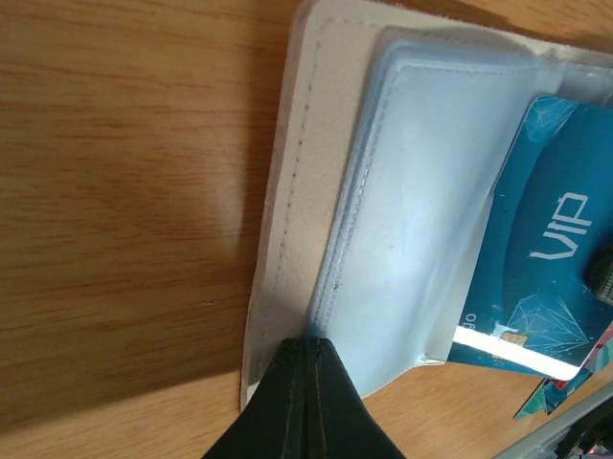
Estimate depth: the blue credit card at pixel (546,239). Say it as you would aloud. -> ten centimetres
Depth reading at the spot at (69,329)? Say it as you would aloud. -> seven centimetres
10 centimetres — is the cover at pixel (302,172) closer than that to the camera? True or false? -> true
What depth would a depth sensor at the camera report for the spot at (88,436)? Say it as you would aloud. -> eight centimetres
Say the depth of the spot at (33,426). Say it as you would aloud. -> seven centimetres
